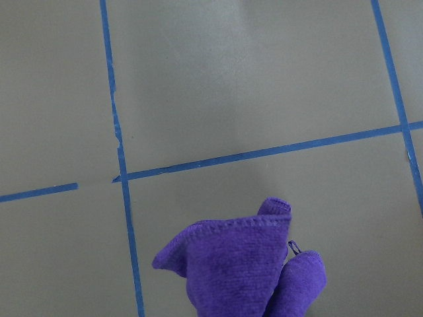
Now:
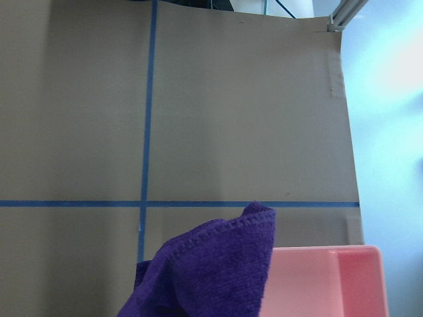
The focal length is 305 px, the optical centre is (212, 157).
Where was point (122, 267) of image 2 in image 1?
[400, 203]
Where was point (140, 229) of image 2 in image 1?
[409, 157]
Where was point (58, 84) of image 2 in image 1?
[264, 10]
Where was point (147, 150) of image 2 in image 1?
[391, 63]
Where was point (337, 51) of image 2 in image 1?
out of view
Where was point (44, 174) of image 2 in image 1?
[281, 115]
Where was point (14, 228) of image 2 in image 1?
[269, 179]
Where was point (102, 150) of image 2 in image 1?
[336, 75]
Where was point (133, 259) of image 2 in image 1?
[411, 192]
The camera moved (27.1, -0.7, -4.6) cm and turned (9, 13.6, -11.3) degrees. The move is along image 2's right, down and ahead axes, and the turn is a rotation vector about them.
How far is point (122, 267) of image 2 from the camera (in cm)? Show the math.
In image 1: (400, 203)
Lens distortion: small
Without the rotation = (400, 203) rotated by (-9, -13.6, 11.3) degrees = (301, 273)
Parallax in x = 301 - 122 = 179 px
Pixels from centre = 301 - 212 = 89 px
Depth = (focal length * move right - pixels from centre * move ahead) / parallax = (305 * 27.1 - 89 * (-4.6)) / 179 = (8265.5 - (-409.4)) / 179 = 8674.9 / 179 = 48.5 cm
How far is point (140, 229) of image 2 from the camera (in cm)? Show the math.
In image 1: (409, 157)
Lens distortion: small
Without the rotation = (409, 157) rotated by (-9, -13.6, 11.3) degrees = (314, 231)
Parallax in x = 314 - 140 = 174 px
Pixels from centre = 314 - 212 = 102 px
Depth = (focal length * move right - pixels from centre * move ahead) / parallax = (305 * 27.1 - 102 * (-4.6)) / 174 = (8265.5 - (-469.2)) / 174 = 8734.7 / 174 = 50.2 cm
